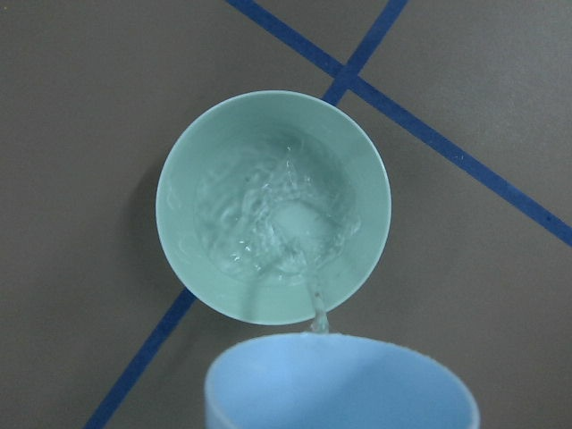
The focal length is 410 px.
> Point (353,366) and point (15,240): which of them is farther from the lens?
point (15,240)
